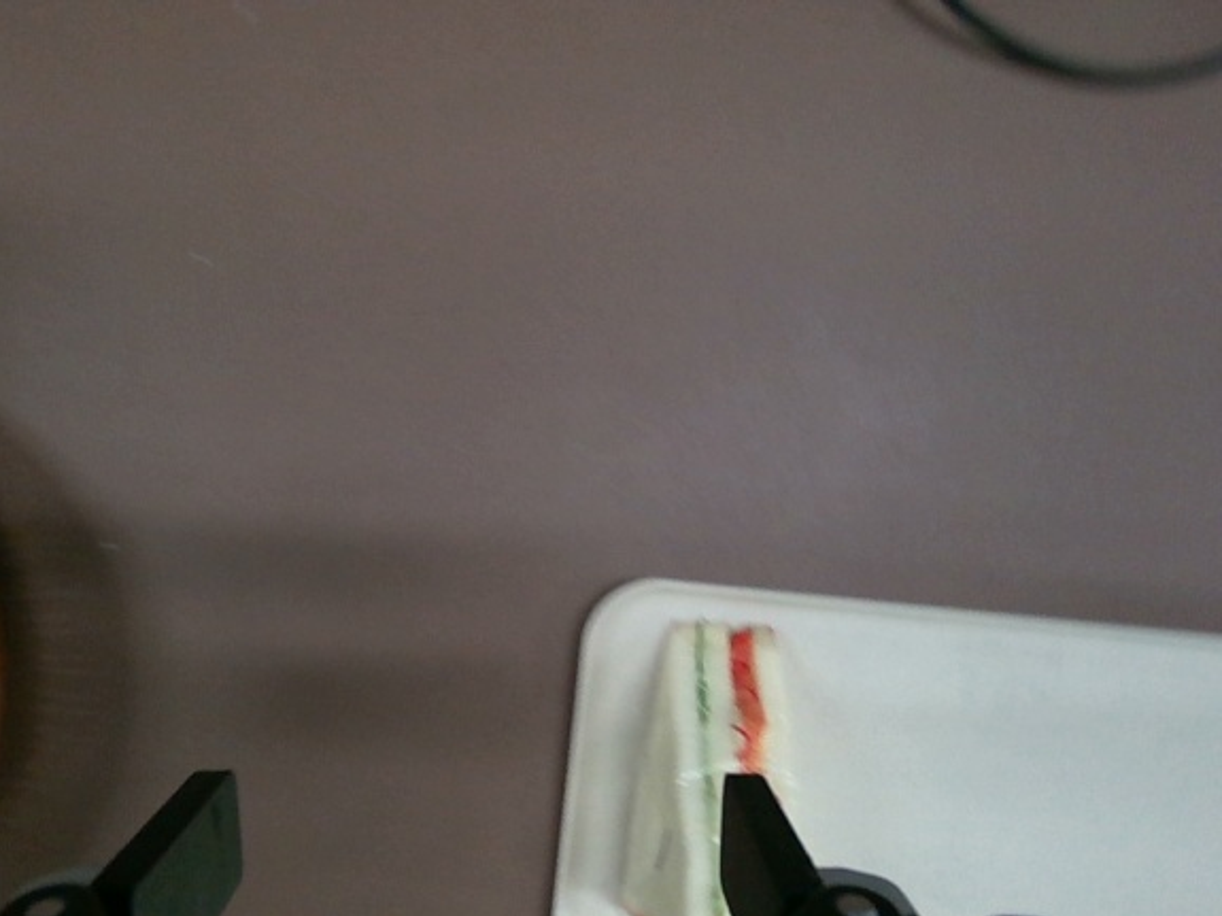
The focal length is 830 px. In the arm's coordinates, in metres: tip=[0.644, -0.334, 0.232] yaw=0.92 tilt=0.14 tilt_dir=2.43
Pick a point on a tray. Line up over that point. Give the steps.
Tray: pixel (1010, 806)
Going straight down, the gripper lands at: (516, 617)
Offset right in the image: about 0.236 m
Offset up in the image: about -0.093 m
Image right, in the arm's axes = (cos(yaw), sin(yaw)) = (cos(0.92), sin(0.92)) = (0.606, 0.796)
Image up, in the arm's axes = (-sin(yaw), cos(yaw)) = (-0.796, 0.606)
Move = offset right * image right + offset up * image up = 0.236 * (0.606, 0.796) + (-0.093) * (-0.796, 0.606) = (0.217, 0.131) m
Goal = tip + move = (0.644, -0.334) + (0.217, 0.131) = (0.861, -0.203) m
Length of the move = sqrt(0.217^2 + 0.131^2) = 0.253 m
Lined up already (within 0.02 m)? 0.253 >= 0.02, so no
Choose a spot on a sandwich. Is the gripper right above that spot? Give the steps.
Sandwich: pixel (702, 774)
Going straight down, the gripper lands at: (516, 617)
Offset right in the image: about 0.082 m
Offset up in the image: about -0.066 m
Image right, in the arm's axes = (cos(yaw), sin(yaw)) = (cos(0.92), sin(0.92)) = (0.606, 0.796)
Image up, in the arm's axes = (-sin(yaw), cos(yaw)) = (-0.796, 0.606)
Move = offset right * image right + offset up * image up = 0.082 * (0.606, 0.796) + (-0.066) * (-0.796, 0.606) = (0.102, 0.025) m
Goal = tip + move = (0.644, -0.334) + (0.102, 0.025) = (0.746, -0.309) m
Length of the move = sqrt(0.102^2 + 0.025^2) = 0.105 m
Lined up (within 0.02 m)? 0.105 >= 0.02, so no
